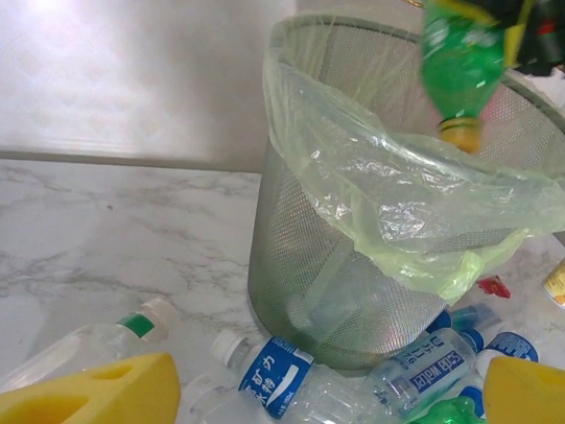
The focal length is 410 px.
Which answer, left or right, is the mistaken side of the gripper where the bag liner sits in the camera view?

left

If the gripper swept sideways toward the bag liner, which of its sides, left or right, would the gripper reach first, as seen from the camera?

left

